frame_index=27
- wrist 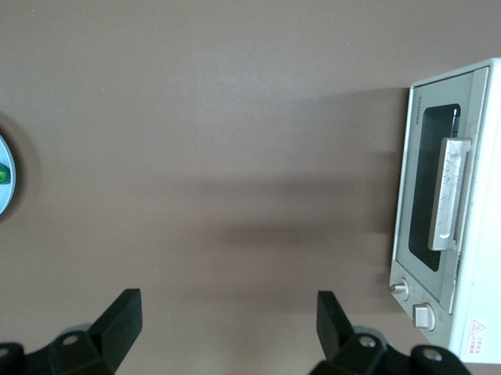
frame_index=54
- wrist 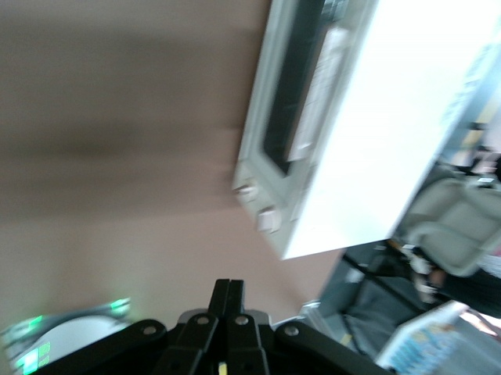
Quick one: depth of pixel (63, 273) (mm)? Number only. 502
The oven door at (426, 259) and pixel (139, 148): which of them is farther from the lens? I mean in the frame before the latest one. pixel (139, 148)
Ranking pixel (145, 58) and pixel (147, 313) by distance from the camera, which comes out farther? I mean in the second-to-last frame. pixel (147, 313)
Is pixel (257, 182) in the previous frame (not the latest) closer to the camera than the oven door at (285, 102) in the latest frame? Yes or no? no
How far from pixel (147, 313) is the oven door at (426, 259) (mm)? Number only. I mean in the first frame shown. 508
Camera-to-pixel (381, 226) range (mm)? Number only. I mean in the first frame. 554
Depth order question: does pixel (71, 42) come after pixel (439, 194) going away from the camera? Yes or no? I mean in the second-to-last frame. yes
